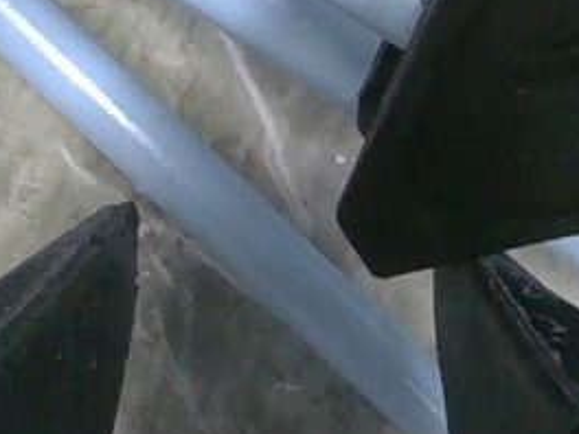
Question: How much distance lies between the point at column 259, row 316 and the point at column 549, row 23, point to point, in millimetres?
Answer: 97 millimetres

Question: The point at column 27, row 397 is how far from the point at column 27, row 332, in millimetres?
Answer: 7 millimetres

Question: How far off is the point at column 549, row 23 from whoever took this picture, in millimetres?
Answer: 96 millimetres

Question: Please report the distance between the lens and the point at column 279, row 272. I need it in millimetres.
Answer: 157 millimetres

